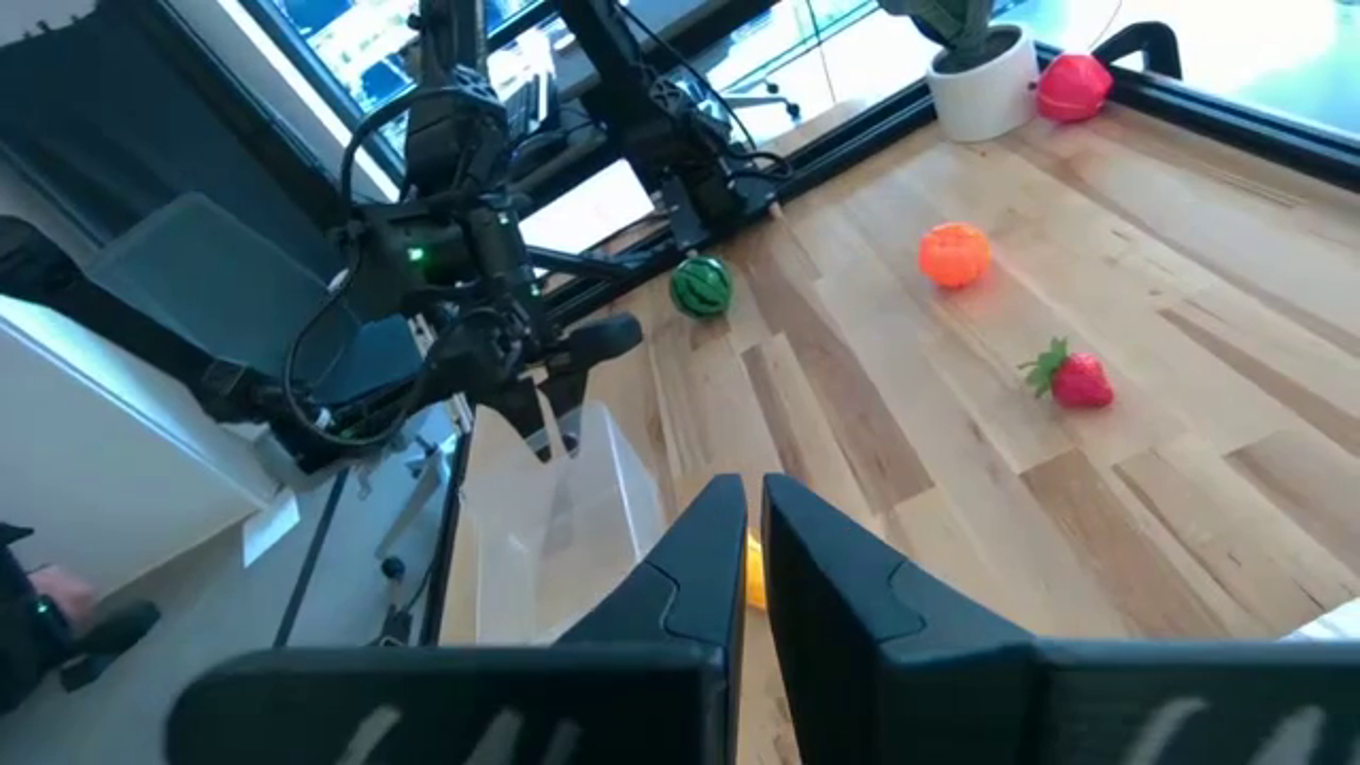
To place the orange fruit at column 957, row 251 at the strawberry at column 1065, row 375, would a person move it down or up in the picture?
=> down
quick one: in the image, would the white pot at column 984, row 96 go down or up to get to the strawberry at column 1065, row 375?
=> down
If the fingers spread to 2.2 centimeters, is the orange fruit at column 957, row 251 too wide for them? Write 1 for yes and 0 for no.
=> 1
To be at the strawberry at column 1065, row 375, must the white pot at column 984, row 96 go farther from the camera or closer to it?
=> closer
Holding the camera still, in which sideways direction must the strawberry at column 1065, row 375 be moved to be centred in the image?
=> left
